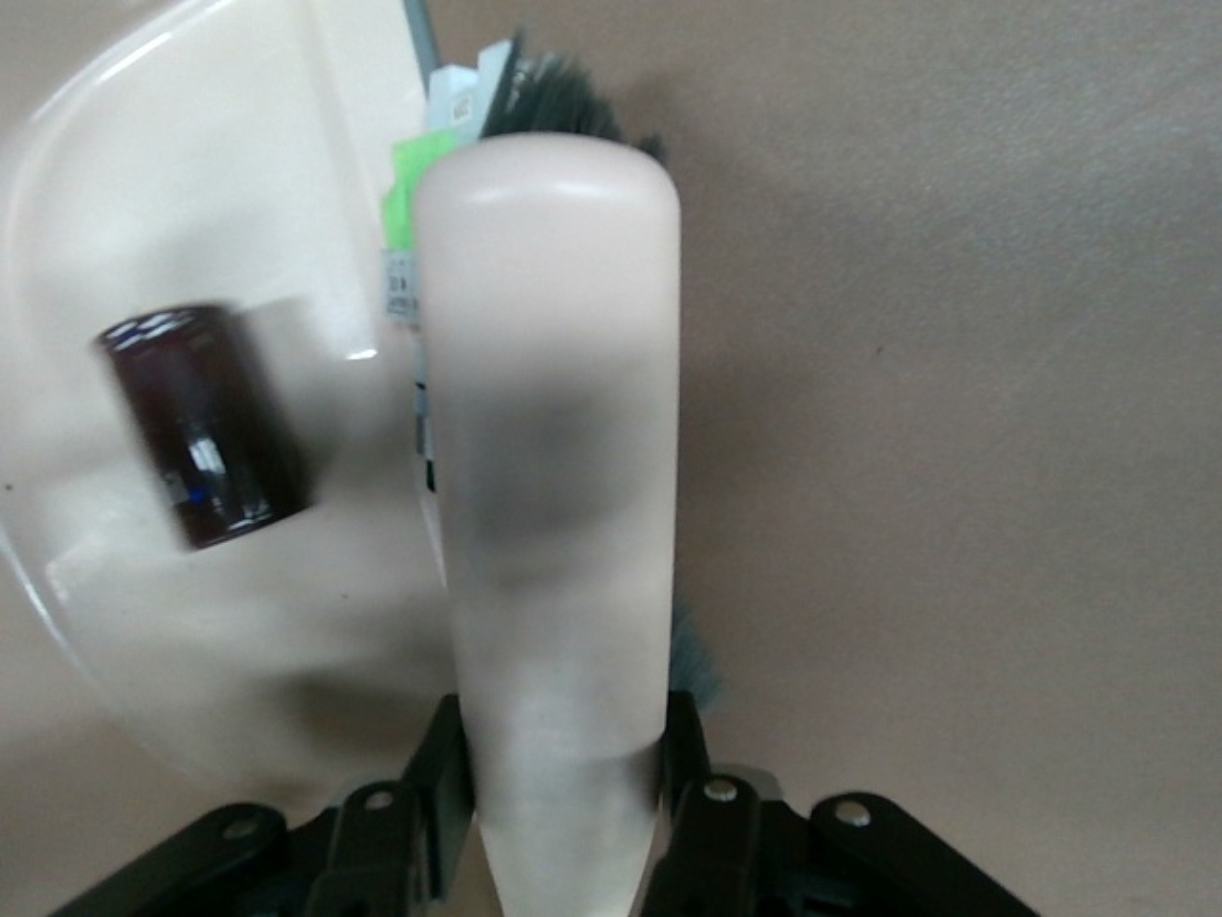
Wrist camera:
Input: For someone behind the camera facing the same way, is the dark maroon cylinder @ [203, 430] on their left-hand side?
Output: Yes
Input: Would you be wrong to say the dark maroon cylinder @ [203, 430] is in neither the centre nor the right of the picture?
Output: No
